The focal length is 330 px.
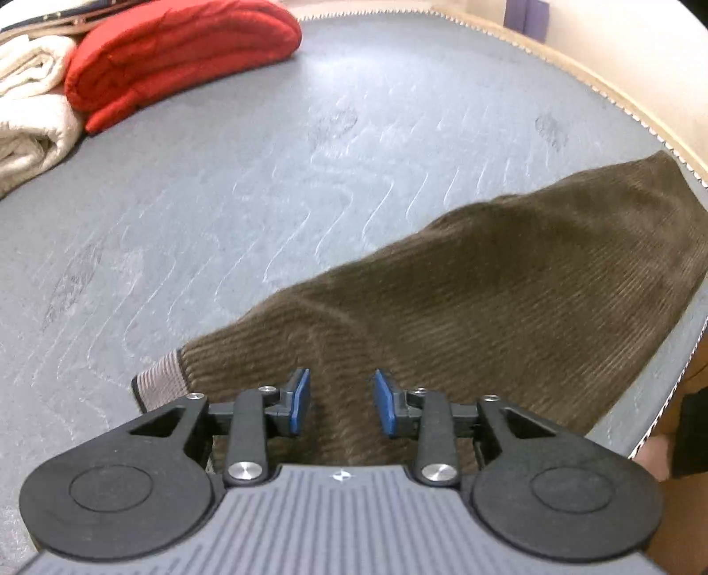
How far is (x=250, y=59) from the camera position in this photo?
631 millimetres

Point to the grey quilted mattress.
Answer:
(221, 198)

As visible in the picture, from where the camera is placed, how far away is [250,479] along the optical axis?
0.061 metres

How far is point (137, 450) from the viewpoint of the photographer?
0.064 metres

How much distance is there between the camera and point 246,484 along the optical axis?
0.060 m

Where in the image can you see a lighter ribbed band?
[159,385]

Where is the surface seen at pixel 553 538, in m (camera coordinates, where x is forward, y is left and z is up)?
(0.038, -0.037, -0.042)

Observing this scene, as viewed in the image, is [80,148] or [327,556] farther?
[80,148]

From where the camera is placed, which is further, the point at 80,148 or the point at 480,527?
the point at 80,148

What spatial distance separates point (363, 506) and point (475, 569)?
26 millimetres

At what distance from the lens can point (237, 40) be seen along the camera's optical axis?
0.564 meters

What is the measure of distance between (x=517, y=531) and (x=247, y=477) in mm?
56

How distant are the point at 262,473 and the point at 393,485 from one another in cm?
2.9

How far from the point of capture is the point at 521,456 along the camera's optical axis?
0.066 meters

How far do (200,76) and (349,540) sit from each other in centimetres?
89.7

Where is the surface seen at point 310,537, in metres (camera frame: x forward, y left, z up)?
(0.047, 0.006, -0.042)

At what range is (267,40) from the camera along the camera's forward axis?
1.959ft

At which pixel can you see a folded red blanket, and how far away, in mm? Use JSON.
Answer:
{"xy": [177, 57], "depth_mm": 532}

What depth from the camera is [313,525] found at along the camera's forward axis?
5.0 centimetres
